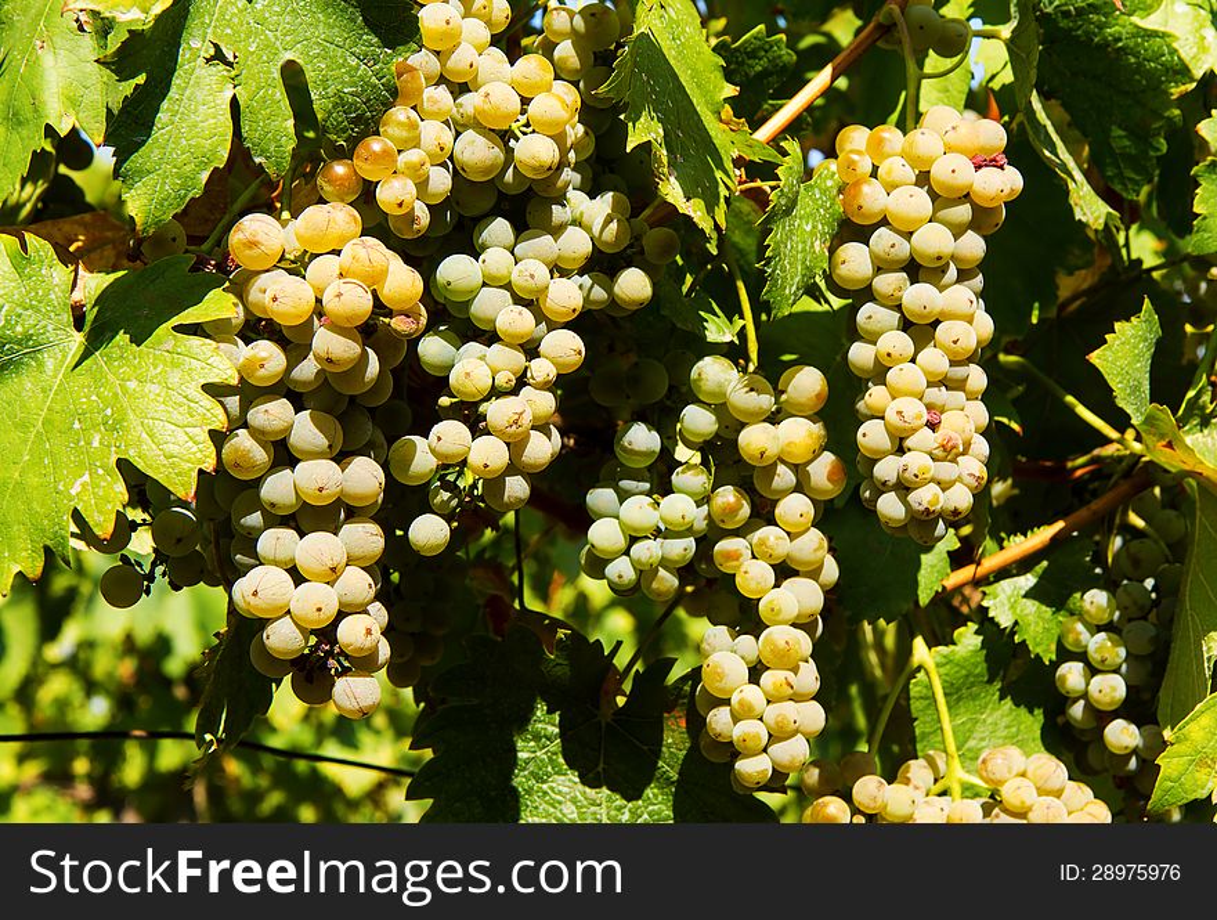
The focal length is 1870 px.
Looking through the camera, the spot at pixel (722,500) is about 0.657 meters away.
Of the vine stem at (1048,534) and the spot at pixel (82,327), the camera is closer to the spot at pixel (82,327).
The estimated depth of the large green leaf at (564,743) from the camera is 0.738 meters.
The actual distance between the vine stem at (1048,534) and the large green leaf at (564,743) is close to 0.224 meters.
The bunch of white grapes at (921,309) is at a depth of 0.652 meters.
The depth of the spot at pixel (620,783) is 0.735 meters.
